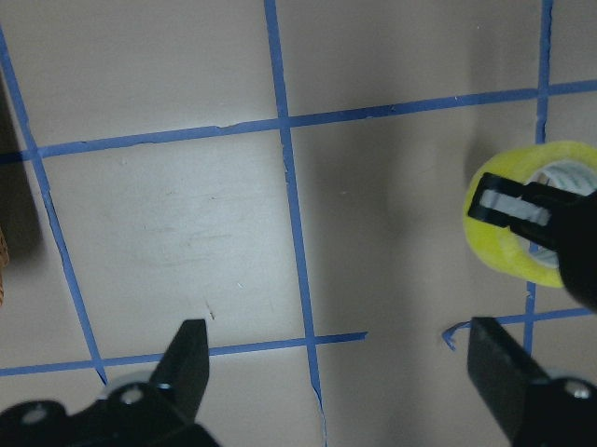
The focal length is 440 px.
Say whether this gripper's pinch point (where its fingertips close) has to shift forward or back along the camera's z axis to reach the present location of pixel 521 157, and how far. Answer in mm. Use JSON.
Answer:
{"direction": "forward", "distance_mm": 159}

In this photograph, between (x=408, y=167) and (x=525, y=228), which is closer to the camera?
(x=525, y=228)

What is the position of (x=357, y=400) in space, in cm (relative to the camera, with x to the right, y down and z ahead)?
(5.9, 20.6, 50.2)

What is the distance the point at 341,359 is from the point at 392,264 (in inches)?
4.94

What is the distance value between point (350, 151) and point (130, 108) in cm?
20.6

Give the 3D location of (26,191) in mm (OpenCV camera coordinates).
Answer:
(-269, -30, 419)

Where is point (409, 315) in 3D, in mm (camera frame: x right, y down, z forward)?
(111, 100, 468)

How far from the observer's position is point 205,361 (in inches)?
5.58

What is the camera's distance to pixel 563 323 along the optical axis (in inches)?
18.64

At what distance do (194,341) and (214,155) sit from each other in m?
0.305

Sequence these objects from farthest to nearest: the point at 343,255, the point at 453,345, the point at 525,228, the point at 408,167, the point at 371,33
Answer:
the point at 453,345 → the point at 343,255 → the point at 408,167 → the point at 371,33 → the point at 525,228

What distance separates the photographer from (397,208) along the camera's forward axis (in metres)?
0.430

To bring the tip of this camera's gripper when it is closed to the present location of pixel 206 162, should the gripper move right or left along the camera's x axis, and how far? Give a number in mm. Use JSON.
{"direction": "left", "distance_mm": 106}

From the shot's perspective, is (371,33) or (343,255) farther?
(343,255)

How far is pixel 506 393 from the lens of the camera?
11.6 cm

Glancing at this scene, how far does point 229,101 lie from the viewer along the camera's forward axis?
0.397 metres

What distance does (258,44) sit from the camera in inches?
15.03

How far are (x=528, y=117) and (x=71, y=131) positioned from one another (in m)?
0.423

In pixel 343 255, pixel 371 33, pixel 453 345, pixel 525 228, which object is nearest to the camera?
pixel 525 228

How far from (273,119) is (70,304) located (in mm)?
288

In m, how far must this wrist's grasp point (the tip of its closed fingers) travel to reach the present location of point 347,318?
0.317

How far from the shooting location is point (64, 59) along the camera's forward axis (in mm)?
383

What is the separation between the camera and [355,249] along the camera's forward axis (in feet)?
1.454

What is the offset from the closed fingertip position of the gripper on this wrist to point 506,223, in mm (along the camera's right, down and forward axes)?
(126, -38, 139)

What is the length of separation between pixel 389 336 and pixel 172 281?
23.9 centimetres

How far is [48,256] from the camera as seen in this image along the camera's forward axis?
17.33 inches

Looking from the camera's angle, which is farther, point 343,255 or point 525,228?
point 343,255
